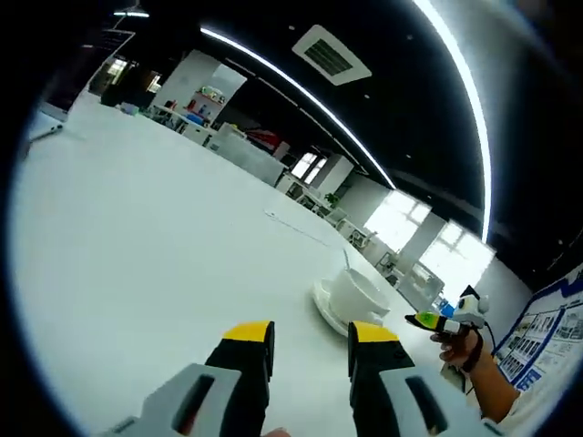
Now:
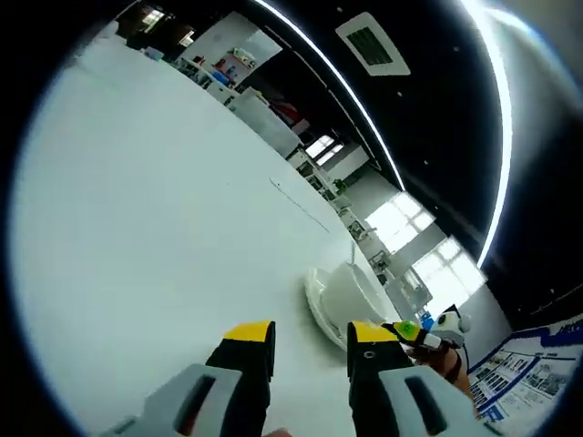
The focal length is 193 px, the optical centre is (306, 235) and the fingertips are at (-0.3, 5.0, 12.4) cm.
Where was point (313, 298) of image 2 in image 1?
[323, 306]
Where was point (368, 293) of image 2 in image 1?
[369, 292]
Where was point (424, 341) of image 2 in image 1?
[445, 327]
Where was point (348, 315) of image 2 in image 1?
[356, 313]
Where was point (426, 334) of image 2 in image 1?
[445, 321]
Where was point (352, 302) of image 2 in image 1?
[356, 301]
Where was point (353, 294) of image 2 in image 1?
[356, 295]
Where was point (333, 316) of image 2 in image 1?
[344, 318]
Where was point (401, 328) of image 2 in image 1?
[421, 318]
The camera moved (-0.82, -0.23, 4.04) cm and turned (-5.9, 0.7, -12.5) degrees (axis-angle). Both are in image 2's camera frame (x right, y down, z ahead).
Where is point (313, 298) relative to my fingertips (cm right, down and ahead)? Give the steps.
Match in image 1: (323, 306)
Lens distortion: too large to triangulate
Estimated depth ≈ 23.2 cm
Right of the camera ≈ 0.9 cm
Down from the camera ≈ 7.8 cm
From the fingertips = (right, down, depth) − fingertips = (0.9, 7.8, 23.2) − (-0.3, 5.0, 12.4) = (1.2, 2.8, 10.8) cm
Would closing now pinch that exact spot? no
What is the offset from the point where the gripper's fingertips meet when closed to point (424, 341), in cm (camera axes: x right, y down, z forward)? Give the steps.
Match in image 1: (445, 327)
Lens distortion: too large to triangulate
Estimated depth ≈ 23.7 cm
Right of the camera ≈ 19.6 cm
Down from the camera ≈ 17.5 cm
From the fingertips = (right, down, depth) − fingertips = (19.6, 17.5, 23.7) − (-0.3, 5.0, 12.4) = (19.9, 12.5, 11.3) cm
Would closing now pinch that exact spot? no
